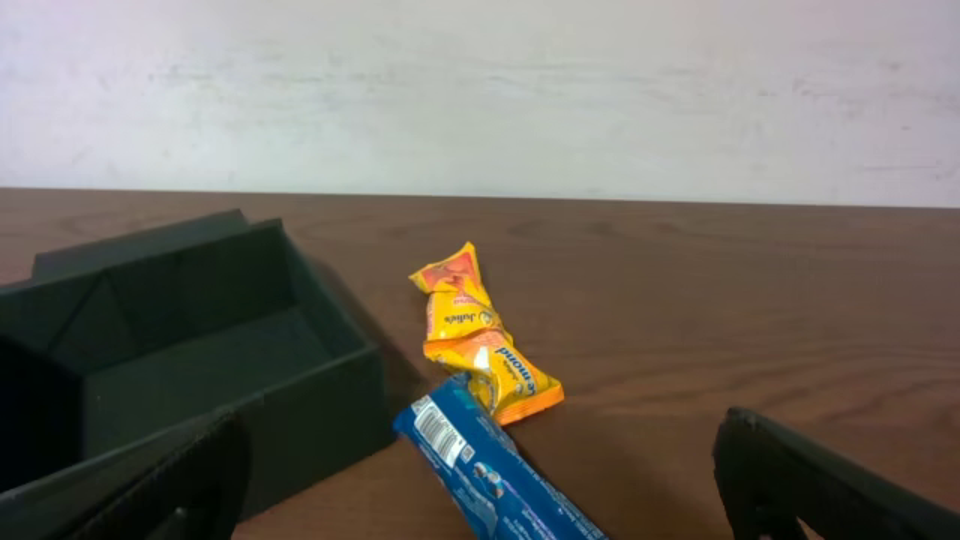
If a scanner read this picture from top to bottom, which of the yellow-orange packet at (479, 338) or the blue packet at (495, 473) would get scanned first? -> the yellow-orange packet
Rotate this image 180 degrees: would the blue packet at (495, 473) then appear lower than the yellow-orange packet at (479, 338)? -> no
